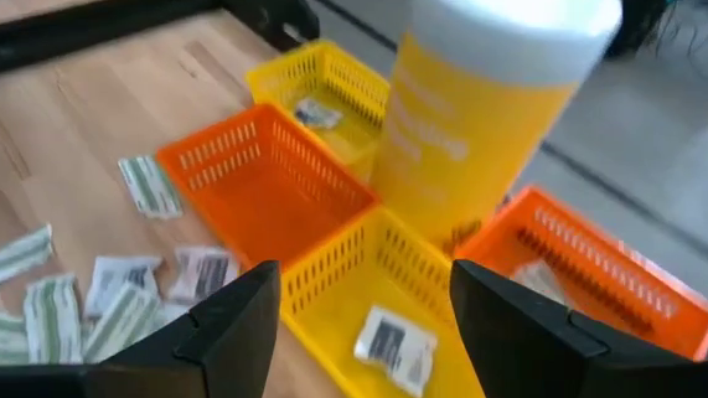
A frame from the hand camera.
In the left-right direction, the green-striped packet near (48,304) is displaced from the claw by 8.6 inches to the left.
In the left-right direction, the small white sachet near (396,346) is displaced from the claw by 1.4 inches to the right.
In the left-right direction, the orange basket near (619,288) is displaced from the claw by 8.4 inches to the right.
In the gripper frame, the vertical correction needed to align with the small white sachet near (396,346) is 5.5 inches down.
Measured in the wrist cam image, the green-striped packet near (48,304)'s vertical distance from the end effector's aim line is 4.5 inches down.
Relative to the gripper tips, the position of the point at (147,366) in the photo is lower.
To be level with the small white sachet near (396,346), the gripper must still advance 5.5 inches.
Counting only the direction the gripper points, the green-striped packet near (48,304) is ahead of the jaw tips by 6.0 inches.
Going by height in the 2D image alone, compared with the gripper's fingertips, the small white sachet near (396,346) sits lower.
